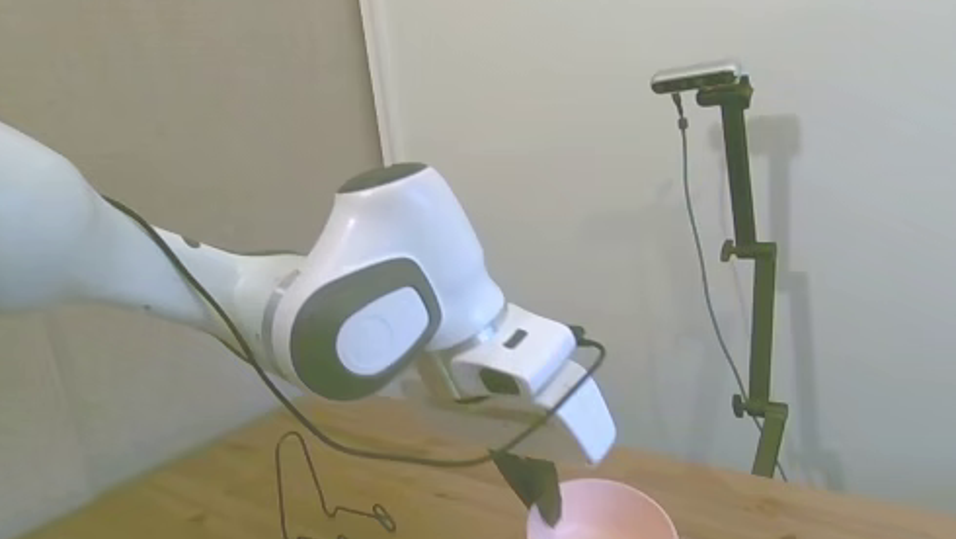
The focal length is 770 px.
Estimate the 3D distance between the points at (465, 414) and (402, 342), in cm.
15.0
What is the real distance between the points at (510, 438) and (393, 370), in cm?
14.9
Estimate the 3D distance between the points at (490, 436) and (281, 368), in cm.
19.8
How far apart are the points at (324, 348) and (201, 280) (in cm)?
13.3
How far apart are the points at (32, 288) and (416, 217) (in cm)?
23.6
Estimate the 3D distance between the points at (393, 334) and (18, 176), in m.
0.23
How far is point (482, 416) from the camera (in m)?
0.62
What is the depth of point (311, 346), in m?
0.49
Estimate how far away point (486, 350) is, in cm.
56.1
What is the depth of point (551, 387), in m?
0.55
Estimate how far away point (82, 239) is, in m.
0.44
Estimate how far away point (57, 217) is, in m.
0.41
